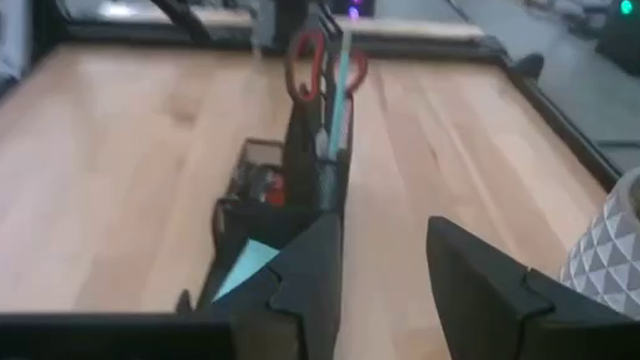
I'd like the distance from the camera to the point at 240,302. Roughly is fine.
Around 6 centimetres
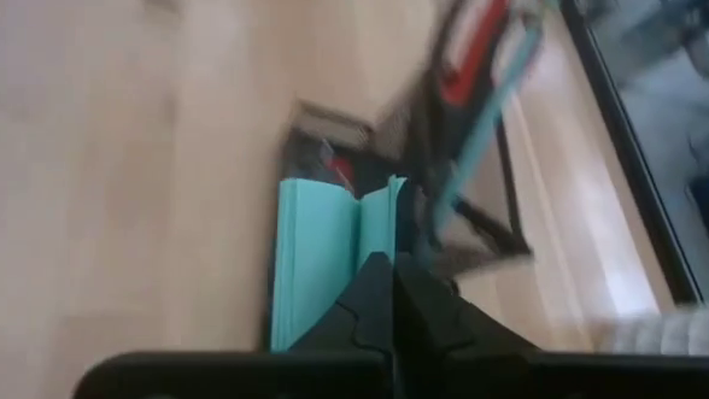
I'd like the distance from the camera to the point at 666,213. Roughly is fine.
Around 42 centimetres
